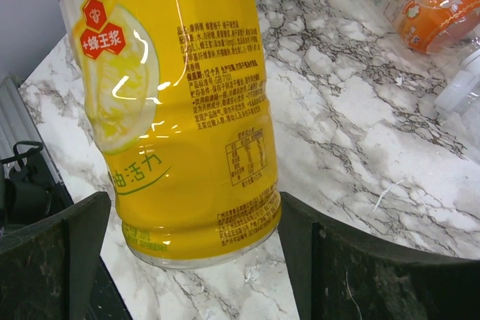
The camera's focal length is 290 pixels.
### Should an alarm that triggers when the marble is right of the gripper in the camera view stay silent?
no

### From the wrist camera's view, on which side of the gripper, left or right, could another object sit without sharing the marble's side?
left

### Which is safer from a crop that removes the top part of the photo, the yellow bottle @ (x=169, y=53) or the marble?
the marble

